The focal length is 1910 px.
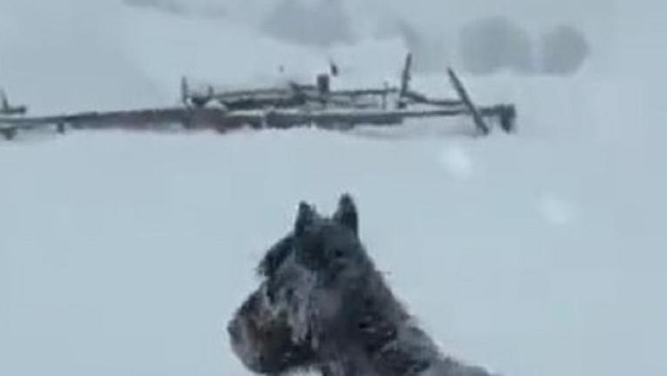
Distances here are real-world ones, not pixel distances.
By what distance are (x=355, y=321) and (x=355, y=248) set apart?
0.26 m

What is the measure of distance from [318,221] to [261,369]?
0.56 m

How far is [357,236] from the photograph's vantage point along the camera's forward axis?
6.83 m

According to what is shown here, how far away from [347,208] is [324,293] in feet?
1.14

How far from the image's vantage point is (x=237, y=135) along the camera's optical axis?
62.3 feet

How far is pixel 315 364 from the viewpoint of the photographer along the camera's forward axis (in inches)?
261

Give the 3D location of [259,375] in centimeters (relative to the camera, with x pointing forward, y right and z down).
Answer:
(699, -27, 69)

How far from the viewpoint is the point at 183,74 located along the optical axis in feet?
85.9

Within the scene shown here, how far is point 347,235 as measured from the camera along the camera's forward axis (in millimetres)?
6707

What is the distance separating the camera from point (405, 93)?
23.2m

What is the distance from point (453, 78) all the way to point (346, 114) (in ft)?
6.12

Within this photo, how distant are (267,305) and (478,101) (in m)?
17.7

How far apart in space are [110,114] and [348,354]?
1436 cm

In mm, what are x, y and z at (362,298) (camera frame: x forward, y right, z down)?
(6618, 99, 382)

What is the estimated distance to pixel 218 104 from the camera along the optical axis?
74.4 feet

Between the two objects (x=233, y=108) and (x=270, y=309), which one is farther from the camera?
(x=233, y=108)

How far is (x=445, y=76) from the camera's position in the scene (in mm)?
27347

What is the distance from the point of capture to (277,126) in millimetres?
20492

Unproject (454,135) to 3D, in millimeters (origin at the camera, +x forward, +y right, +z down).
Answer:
(21150, 1336, -578)
